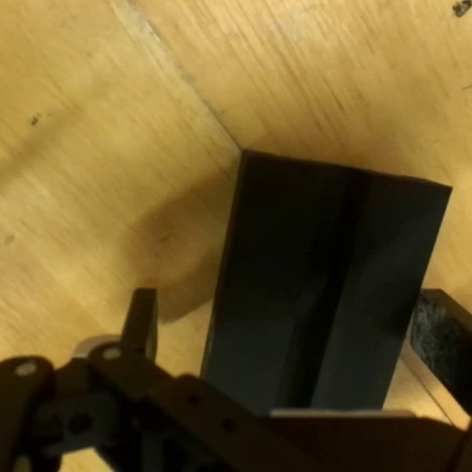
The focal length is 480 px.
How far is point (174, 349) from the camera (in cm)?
17.5
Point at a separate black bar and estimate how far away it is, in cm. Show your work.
Pixel: (332, 233)
Edges: (220, 273), (411, 311)
Span in pixels = sqrt((411 - 220)**2 + (311 - 273)**2) = 195 px
Physical span ~ 6.4 cm
Depth = focal length * physical span / span in pixels = 480 * 6.4 / 195 = 15.8 cm
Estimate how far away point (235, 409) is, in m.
0.086
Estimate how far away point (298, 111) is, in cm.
15.0
